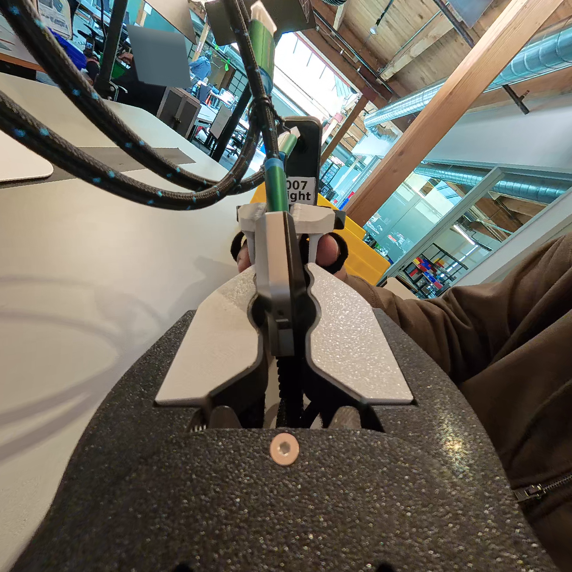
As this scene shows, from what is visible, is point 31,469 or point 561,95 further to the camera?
point 561,95

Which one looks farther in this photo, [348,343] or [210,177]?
[210,177]

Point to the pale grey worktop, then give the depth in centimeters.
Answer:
(92, 263), 18.6 centimeters

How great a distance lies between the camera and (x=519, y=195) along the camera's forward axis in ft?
9.077

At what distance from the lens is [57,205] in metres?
0.206

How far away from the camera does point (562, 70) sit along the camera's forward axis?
2.344 m

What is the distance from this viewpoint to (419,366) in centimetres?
7.2

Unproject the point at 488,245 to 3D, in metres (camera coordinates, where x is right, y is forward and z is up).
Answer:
(3.477, 4.122, 0.698)

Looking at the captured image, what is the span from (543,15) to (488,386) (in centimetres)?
210.6

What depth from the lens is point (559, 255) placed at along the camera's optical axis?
280 millimetres

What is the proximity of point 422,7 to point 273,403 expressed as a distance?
501.3 cm

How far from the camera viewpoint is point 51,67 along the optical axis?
0.197ft

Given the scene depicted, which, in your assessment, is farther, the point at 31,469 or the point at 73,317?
the point at 73,317

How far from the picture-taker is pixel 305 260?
186 millimetres

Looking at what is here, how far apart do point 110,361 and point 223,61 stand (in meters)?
6.720

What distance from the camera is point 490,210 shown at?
159.61 inches

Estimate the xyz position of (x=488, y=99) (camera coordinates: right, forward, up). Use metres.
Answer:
(2.770, 3.279, 2.550)

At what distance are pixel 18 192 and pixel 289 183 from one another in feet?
0.743
